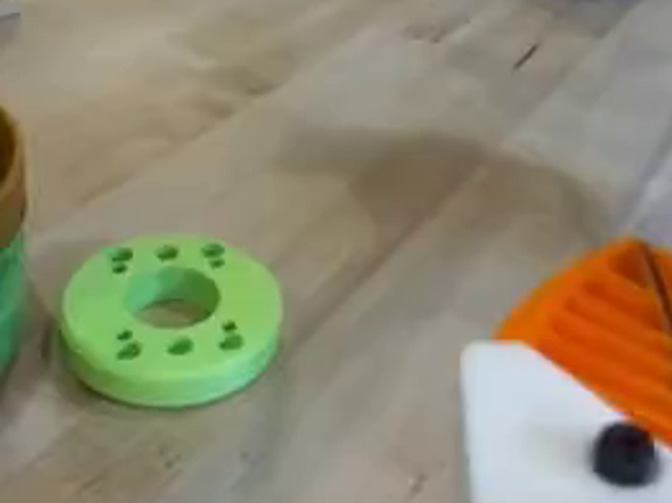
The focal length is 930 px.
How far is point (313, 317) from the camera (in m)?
0.411
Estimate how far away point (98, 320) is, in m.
0.365
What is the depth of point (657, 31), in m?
0.745
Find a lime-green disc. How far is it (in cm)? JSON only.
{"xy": [169, 307], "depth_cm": 39.8}
